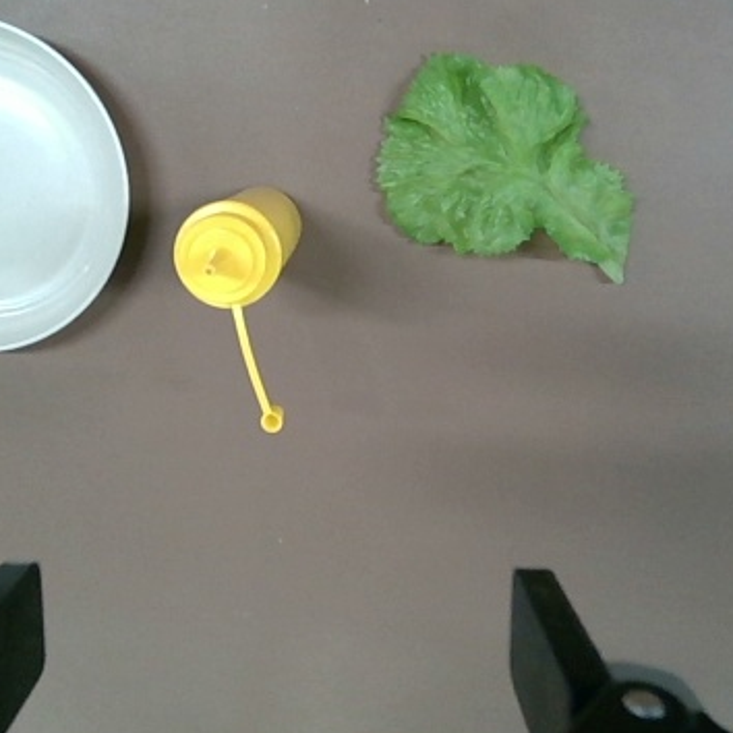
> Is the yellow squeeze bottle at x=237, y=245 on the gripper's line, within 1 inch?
No.
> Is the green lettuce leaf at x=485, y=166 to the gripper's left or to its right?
right
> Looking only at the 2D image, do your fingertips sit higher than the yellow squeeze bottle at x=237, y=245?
No.
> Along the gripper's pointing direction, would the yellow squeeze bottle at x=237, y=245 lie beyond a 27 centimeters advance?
No.
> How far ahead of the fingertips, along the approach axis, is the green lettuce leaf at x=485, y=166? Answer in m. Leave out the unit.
0.313
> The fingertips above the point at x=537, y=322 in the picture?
No.
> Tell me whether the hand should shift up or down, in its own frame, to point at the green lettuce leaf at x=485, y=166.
up
